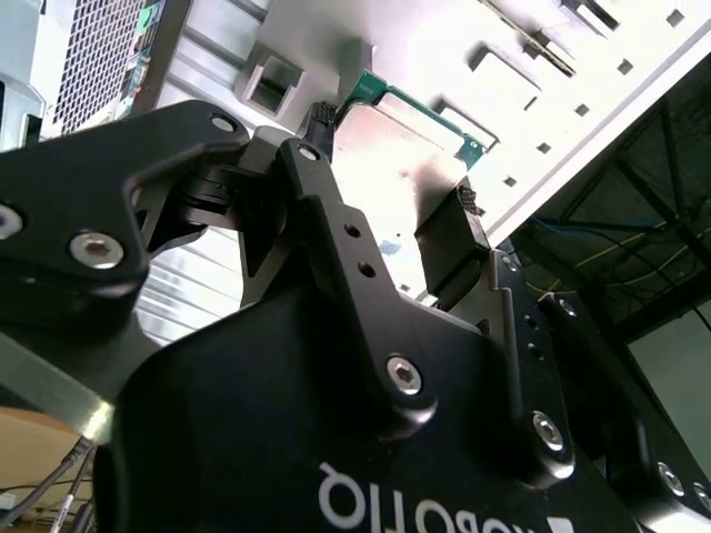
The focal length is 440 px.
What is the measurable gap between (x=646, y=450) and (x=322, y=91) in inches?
12.39

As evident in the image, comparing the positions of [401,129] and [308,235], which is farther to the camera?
[401,129]

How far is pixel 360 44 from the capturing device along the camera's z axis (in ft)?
1.03

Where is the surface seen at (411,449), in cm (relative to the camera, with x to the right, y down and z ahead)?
(0.9, 2.9, 6.9)

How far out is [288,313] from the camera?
0.08m

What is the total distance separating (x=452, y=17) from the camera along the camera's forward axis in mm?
307

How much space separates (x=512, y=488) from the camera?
0.07 meters

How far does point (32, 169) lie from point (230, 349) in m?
0.04

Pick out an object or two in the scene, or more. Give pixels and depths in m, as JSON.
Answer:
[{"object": "cpu", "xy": [400, 140], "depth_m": 0.146}]

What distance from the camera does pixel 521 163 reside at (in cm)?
38.9

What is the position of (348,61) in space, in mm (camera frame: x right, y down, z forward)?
(-3, -147, 316)

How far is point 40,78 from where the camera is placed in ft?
0.61

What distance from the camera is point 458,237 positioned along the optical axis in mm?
141

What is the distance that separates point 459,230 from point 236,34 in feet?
0.87

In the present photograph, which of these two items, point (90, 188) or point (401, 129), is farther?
point (401, 129)

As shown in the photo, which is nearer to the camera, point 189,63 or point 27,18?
point 27,18

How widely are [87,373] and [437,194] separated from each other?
123mm

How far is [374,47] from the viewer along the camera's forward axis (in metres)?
0.32
